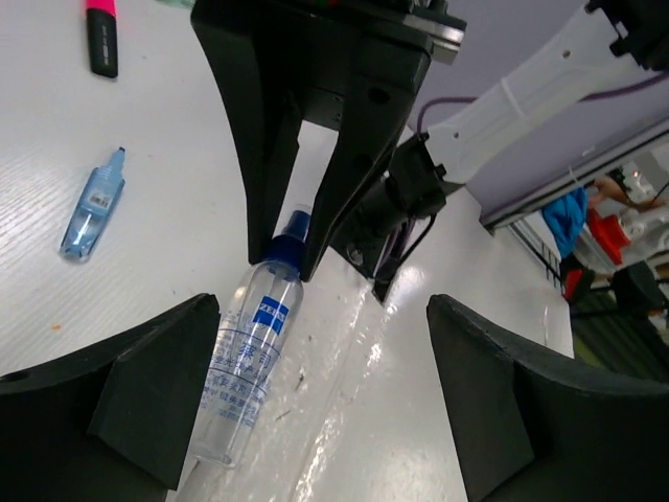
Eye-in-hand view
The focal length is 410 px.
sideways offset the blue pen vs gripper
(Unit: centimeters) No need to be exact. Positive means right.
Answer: -19
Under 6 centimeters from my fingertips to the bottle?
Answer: Yep
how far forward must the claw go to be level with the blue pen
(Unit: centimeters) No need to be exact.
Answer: 16
